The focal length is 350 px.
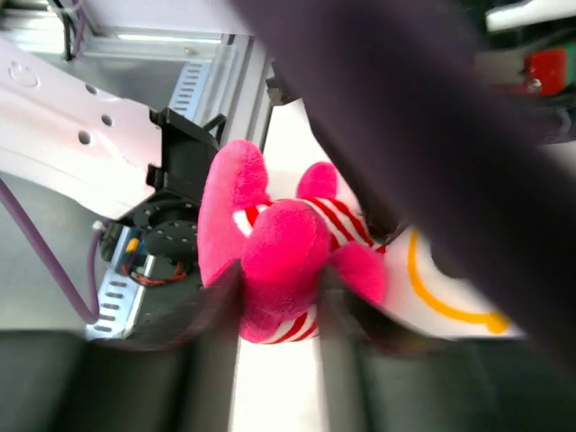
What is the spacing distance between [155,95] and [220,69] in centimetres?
9.3

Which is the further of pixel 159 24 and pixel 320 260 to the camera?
pixel 159 24

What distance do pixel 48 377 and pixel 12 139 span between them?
0.195 metres

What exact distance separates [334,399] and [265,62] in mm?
461

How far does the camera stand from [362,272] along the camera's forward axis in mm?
139

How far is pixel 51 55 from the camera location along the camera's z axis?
1.645 feet

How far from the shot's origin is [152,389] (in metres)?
0.052

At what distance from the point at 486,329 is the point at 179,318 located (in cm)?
11.5

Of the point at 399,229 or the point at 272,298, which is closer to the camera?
the point at 272,298

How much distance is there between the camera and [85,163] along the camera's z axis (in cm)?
19.8

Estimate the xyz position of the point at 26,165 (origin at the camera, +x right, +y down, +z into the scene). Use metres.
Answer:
(-0.143, -0.029, 0.191)

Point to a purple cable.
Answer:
(405, 117)

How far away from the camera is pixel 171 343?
66 millimetres

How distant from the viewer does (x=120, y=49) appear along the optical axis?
1.631 feet

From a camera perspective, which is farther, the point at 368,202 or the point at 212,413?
the point at 368,202

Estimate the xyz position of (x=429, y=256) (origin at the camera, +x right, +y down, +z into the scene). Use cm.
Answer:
(5.7, 1.5, 14.2)

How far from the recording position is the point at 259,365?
314 mm

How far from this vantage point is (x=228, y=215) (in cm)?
16.0
